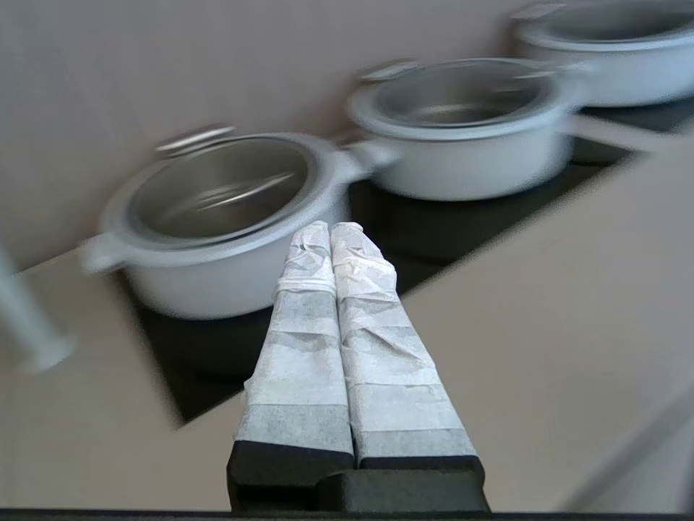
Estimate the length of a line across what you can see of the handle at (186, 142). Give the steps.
Actual size ≈ 14.3 cm
Endpoints: (158, 152), (234, 127)
Size in the image = √((234 − 158)² + (152 − 127)²) = 80 px
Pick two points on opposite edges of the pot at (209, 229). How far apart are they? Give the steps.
Actual size ≈ 35.0 cm
Endpoints: (144, 303), (296, 133)
Size in the image = √((296 − 144)² + (303 − 133)²) = 228 px
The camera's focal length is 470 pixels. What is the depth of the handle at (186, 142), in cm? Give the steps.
Depth = focal length × actual size ÷ size in the image = 470 × 14.3 ÷ 80 = 84.0 cm
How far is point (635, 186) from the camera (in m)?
0.703
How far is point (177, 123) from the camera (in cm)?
81.7
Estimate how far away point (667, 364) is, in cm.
46.8
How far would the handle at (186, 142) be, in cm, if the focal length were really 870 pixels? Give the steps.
Depth = focal length × actual size ÷ size in the image = 870 × 14.3 ÷ 80 = 155.5 cm
